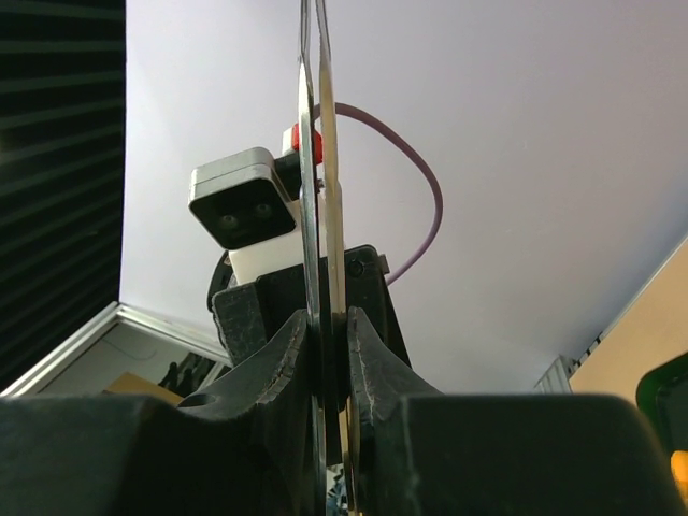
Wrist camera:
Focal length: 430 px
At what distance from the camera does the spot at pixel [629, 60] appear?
0.545 m
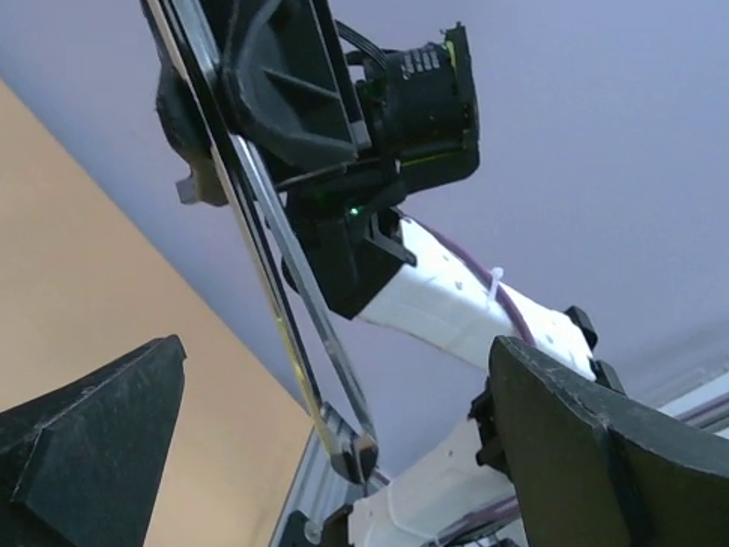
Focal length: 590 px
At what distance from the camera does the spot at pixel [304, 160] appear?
0.195 m
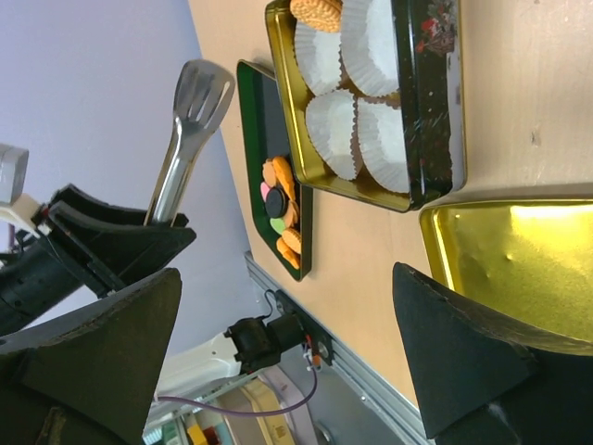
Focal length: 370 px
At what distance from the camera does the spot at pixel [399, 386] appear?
0.461 m
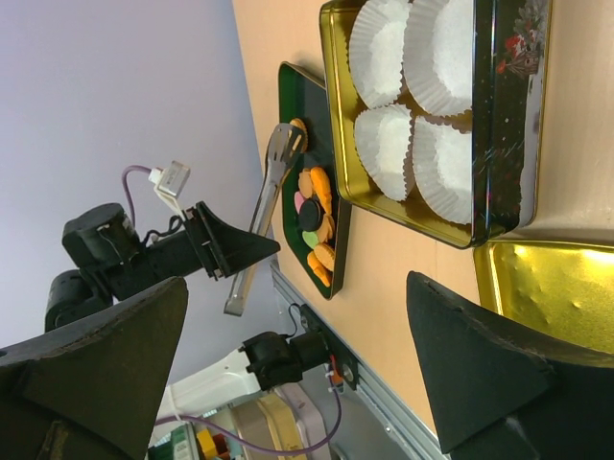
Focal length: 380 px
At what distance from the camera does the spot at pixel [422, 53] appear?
0.269 m
